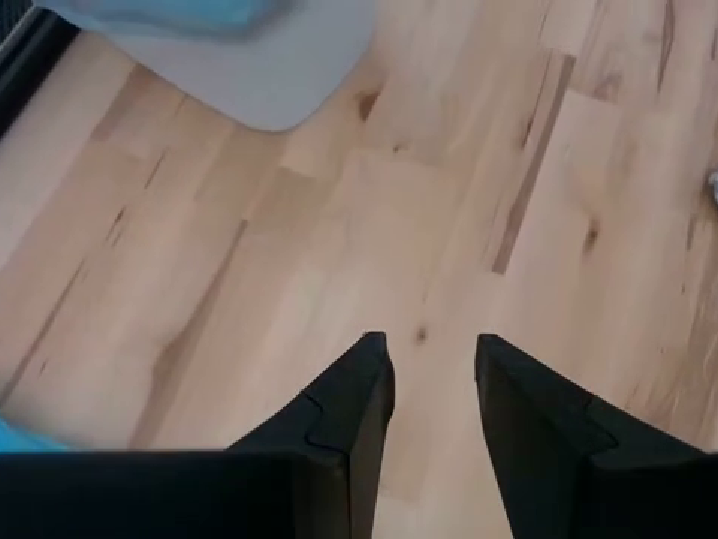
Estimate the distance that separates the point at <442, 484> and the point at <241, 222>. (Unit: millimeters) 213 mm.
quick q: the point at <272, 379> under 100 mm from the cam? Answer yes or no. No.
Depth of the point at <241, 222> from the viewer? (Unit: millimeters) 337 mm.
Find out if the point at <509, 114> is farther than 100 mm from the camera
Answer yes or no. Yes.
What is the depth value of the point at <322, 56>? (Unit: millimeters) 311 mm.
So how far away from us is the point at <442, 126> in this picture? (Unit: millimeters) 358 mm.
